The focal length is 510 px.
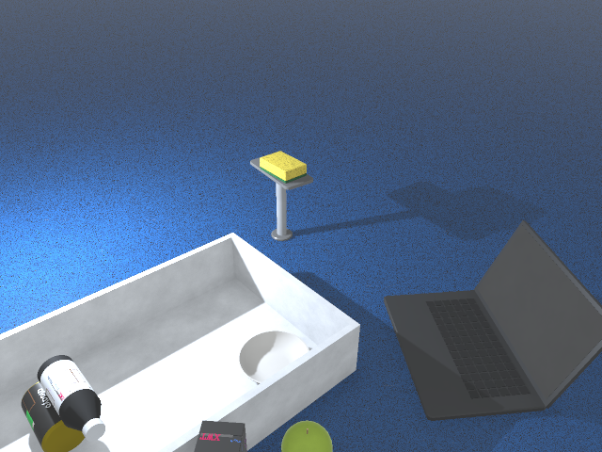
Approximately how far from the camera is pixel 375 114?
215.8 cm

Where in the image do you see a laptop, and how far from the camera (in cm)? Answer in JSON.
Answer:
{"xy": [499, 335], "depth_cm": 104.9}

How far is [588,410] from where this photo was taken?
0.911 m

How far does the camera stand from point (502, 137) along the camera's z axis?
195.3 centimetres

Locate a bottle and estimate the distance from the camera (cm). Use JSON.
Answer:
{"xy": [71, 396], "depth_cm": 76.6}

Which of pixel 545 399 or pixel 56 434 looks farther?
pixel 545 399

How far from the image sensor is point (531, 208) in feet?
4.941

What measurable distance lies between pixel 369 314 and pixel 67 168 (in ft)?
3.869

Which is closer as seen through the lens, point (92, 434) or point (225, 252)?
point (92, 434)

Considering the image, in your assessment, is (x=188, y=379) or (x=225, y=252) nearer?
(x=188, y=379)

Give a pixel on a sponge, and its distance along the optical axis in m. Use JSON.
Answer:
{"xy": [283, 167], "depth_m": 1.211}

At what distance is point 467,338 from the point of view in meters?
1.040

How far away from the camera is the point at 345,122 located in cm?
207.4

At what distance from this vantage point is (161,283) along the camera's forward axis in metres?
1.074

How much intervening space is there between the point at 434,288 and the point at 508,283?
177 millimetres

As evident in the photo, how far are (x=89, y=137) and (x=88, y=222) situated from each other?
0.633 m

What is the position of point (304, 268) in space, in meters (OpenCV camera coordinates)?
(0.008, 0.106, 1.254)

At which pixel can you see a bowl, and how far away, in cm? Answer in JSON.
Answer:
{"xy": [269, 353], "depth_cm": 101.0}

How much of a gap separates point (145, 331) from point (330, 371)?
1.343 ft

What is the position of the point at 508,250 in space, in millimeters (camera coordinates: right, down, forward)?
(449, 54, 1097)

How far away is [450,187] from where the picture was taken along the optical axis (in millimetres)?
1611
